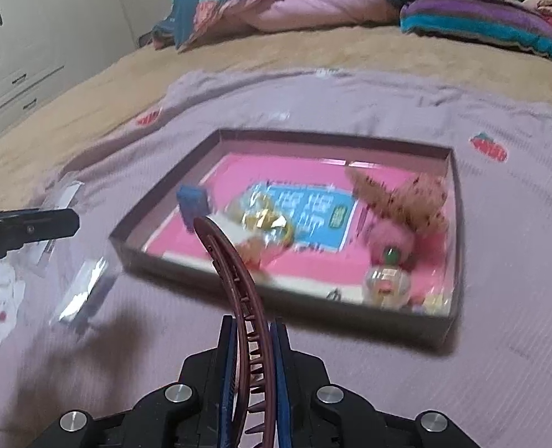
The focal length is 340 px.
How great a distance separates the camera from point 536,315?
206 mm

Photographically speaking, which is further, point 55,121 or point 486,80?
point 55,121

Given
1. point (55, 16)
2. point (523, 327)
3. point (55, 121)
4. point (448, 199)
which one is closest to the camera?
point (523, 327)

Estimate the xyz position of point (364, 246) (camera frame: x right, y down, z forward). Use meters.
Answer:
(0.079, 0.020, 0.296)

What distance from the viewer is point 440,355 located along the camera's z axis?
0.676ft

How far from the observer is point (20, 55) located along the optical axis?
5.279ft

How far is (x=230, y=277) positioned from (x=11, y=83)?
248.0 cm

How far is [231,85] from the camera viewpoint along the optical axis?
0.64 metres

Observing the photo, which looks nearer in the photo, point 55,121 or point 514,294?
point 514,294

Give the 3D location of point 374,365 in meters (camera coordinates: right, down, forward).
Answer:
(0.068, 0.095, 0.210)

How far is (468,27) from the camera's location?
84.7cm

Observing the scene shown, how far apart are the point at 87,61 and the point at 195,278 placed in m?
2.69

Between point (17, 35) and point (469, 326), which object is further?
point (17, 35)

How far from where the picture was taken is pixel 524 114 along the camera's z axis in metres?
0.46

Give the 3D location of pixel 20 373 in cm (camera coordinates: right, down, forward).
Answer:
(-24.3, 14.1, 23.4)

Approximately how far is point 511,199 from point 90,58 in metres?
2.83

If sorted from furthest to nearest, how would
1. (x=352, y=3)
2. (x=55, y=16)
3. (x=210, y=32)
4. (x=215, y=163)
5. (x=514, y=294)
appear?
(x=55, y=16), (x=210, y=32), (x=352, y=3), (x=215, y=163), (x=514, y=294)

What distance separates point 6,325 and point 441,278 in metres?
0.45

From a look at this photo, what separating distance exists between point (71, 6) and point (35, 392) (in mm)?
2780

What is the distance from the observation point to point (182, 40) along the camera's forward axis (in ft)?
4.05

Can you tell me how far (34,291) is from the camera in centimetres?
31.1

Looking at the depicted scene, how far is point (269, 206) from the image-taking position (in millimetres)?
333

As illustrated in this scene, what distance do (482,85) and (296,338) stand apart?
666 millimetres
